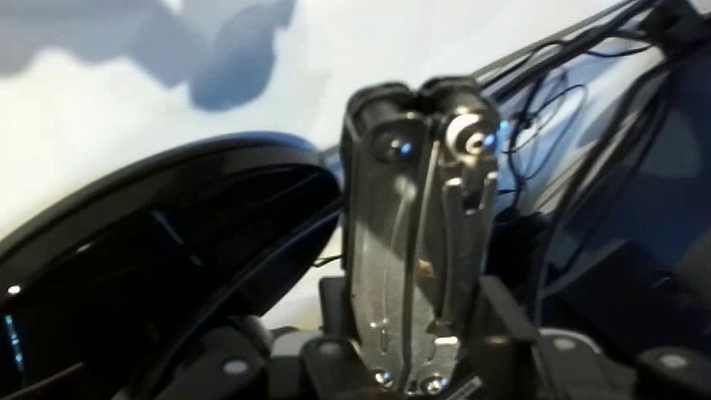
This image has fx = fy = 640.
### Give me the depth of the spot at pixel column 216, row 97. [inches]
Looks like 8.3 inches.

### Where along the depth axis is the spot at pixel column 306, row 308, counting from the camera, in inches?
About 18.1 inches.

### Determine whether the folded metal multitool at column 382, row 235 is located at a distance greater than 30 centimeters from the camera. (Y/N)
N.

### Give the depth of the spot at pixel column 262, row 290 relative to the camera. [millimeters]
It's about 307 millimeters away.

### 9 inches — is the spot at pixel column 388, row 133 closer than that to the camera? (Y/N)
Y.

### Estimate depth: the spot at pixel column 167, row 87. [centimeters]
The spot at pixel column 167, row 87 sits about 19.1 centimeters away.

